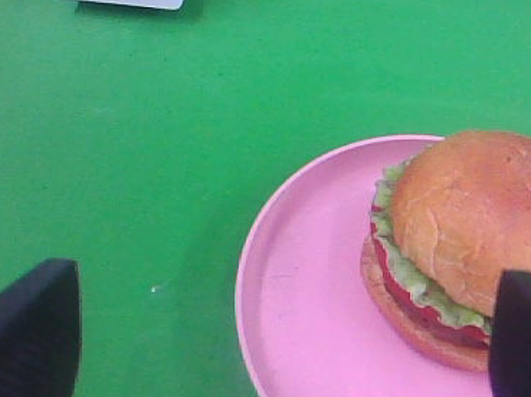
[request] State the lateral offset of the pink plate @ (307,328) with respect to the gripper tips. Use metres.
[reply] 0.011 metres to the right
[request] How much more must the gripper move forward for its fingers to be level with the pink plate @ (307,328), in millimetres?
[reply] Approximately 214 millimetres
